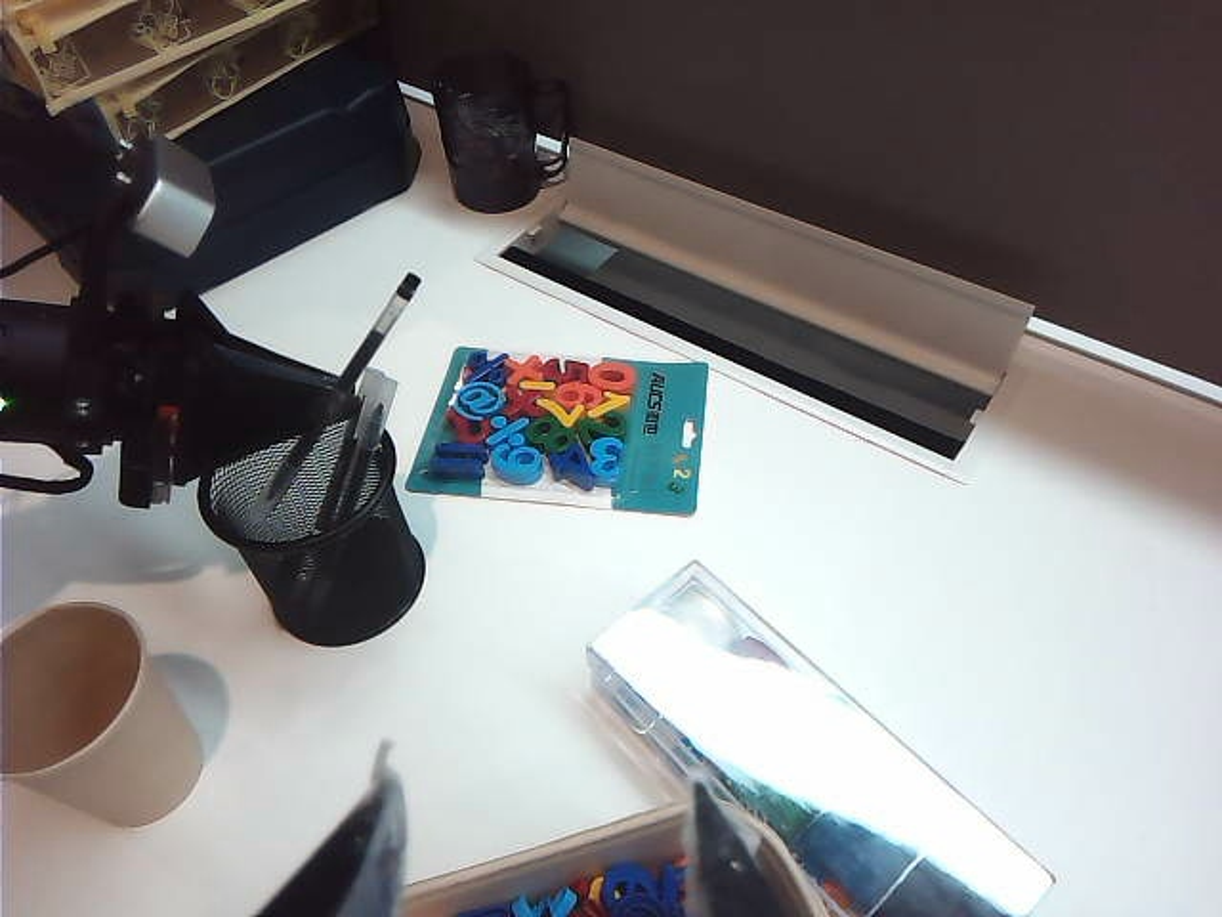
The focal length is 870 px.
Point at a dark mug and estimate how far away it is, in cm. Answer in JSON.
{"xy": [493, 109], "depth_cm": 65.9}
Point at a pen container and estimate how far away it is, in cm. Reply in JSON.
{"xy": [333, 553], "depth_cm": 40.4}
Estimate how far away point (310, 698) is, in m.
0.444
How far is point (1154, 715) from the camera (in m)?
0.432
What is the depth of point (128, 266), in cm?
33.0
